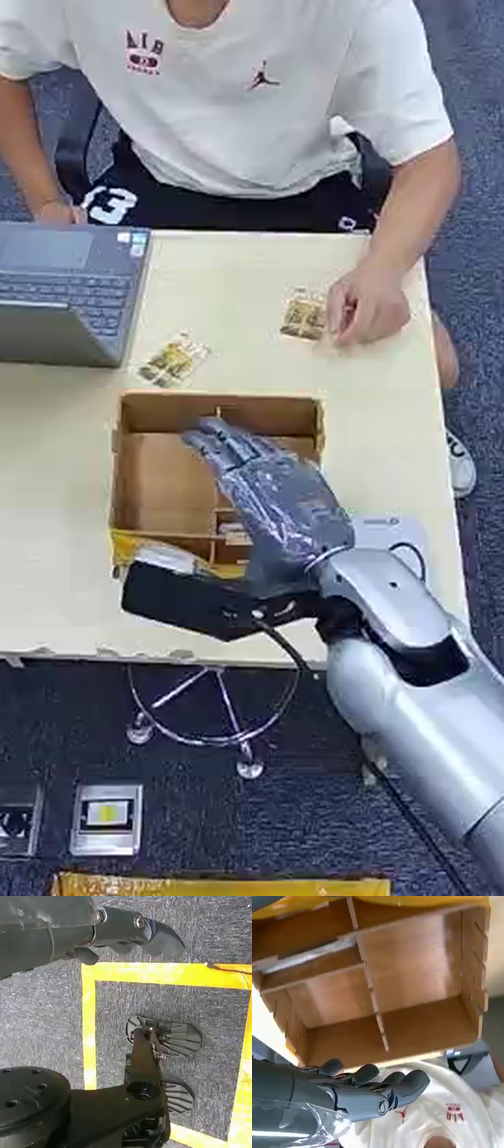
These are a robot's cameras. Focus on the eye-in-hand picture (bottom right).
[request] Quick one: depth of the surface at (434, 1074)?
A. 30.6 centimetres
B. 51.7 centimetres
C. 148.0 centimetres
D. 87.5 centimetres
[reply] D
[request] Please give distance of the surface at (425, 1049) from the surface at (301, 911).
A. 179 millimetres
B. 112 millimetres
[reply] A
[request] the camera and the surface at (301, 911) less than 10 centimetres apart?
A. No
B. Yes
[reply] A
